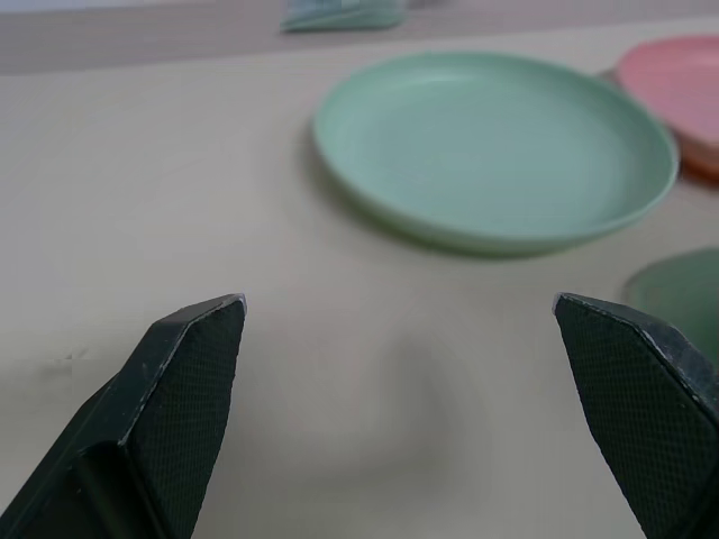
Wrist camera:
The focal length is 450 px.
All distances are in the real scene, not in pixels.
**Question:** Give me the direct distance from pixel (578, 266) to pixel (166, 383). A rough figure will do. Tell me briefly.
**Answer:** Just about 188 millimeters.

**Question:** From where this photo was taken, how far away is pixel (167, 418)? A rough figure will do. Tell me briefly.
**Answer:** 65 millimeters from the camera.

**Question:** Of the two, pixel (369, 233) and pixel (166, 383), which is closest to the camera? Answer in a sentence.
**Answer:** The nearer one is pixel (166, 383).

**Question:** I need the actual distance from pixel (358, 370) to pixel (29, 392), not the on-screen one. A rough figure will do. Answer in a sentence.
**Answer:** That's roughly 115 millimeters.

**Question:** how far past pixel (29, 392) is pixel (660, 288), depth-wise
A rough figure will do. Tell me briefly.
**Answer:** Just about 36 millimeters.

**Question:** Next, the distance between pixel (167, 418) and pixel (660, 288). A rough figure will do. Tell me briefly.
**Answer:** Best guess: 200 millimeters.

